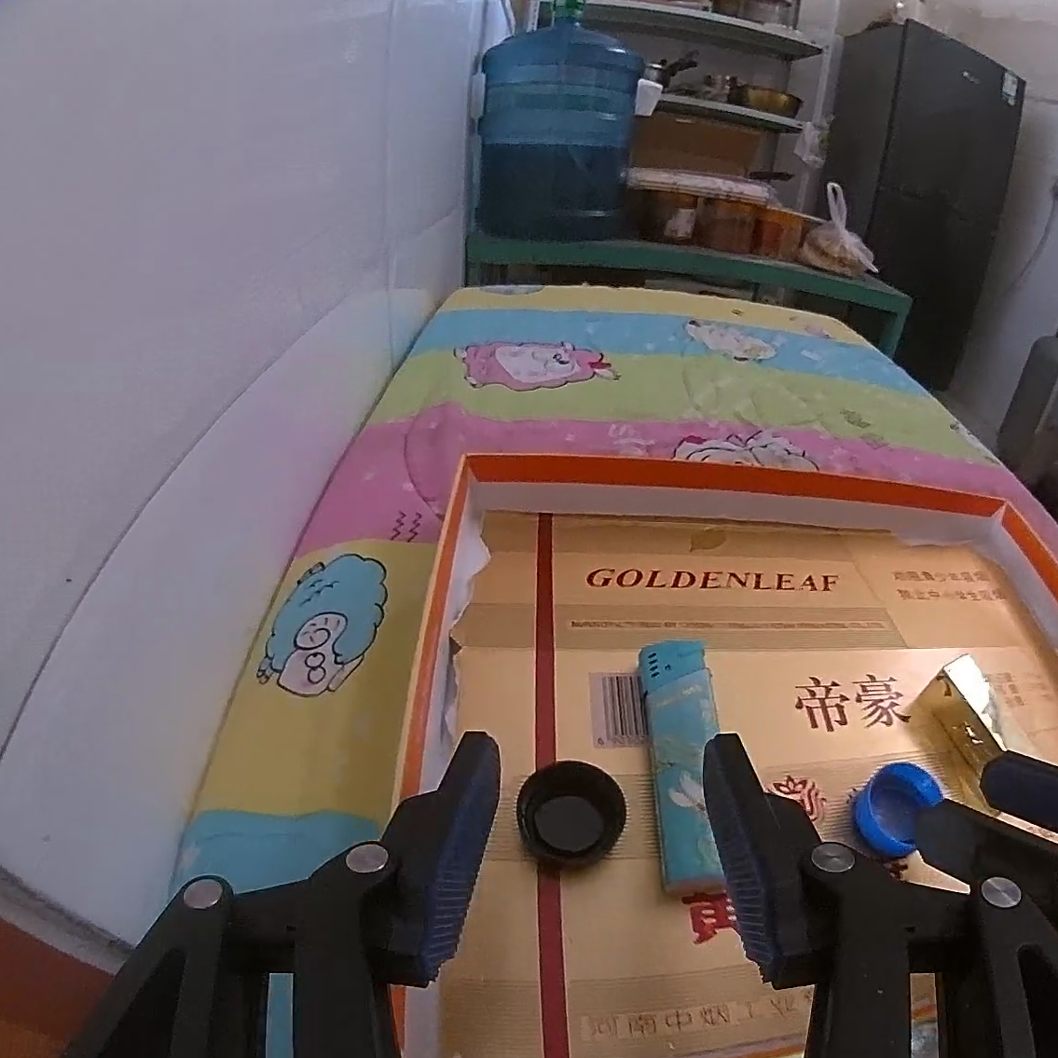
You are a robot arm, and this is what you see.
To drag the gold lighter seen at (x=971, y=716) away from the light-blue lighter seen at (x=682, y=762), should I pull it leftward in the picture?
Answer:
No
Imagine looking back at the camera from the far side of the scene. Would the blue bottle cap seen at (x=897, y=809) be on your left or right compared to the black cap seen at (x=570, y=814)?
Answer:
Left
To pan the camera from the light-blue lighter seen at (x=682, y=762) toward the blue bottle cap seen at (x=897, y=809), which way should it turn, right or left?
Answer:
Right
Of the two sideways gaps around the orange-rimmed shallow box seen at (x=974, y=605), is the gap to the left border the smaller one?
Answer:
No
Which vertical line of a 3x3 composition grid lies closer to the dark fridge seen at (x=925, y=175): left or right?
Answer:
Right
